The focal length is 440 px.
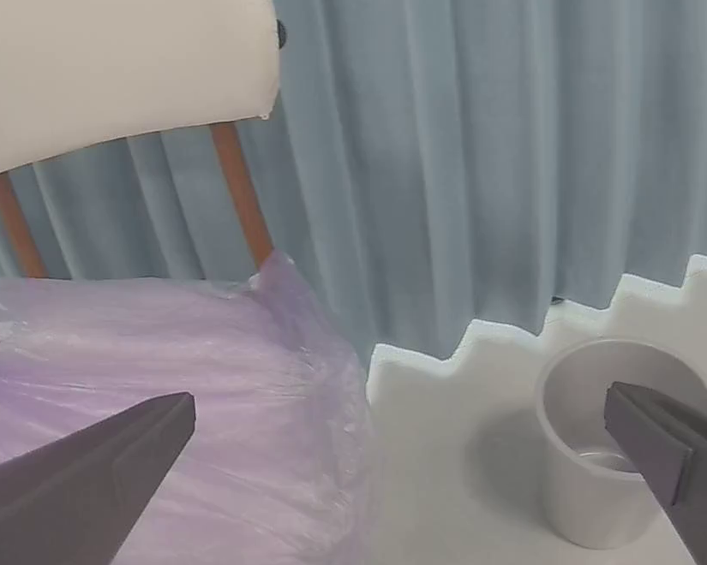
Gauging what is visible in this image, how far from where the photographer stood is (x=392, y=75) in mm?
592

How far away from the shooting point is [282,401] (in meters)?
0.32

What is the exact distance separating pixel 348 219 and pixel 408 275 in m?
0.15

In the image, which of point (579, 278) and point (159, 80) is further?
point (579, 278)

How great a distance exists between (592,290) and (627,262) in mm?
134

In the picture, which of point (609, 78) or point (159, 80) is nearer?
point (159, 80)

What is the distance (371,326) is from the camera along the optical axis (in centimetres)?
87.7

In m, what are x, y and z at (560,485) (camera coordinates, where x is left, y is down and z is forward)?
(-0.247, 0.263, 0.513)

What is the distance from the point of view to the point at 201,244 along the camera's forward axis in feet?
2.13

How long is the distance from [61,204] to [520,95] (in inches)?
28.75

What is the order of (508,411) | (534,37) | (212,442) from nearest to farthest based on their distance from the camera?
(212,442) → (534,37) → (508,411)

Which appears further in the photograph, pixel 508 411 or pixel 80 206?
pixel 508 411

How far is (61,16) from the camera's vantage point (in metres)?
0.34

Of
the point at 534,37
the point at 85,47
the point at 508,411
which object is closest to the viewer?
the point at 85,47

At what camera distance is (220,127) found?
0.43m

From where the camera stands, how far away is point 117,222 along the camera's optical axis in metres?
0.64

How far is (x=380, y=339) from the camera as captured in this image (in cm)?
90.6

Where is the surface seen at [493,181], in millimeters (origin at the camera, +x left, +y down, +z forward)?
(-241, -169, 732)

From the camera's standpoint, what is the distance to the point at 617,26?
563 millimetres

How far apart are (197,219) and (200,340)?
30.2 centimetres

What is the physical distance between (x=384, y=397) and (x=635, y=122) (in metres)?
0.72

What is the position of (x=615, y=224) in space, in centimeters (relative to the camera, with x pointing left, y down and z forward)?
(-49.4, -9.2, 75.6)

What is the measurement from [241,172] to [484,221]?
1.582 feet
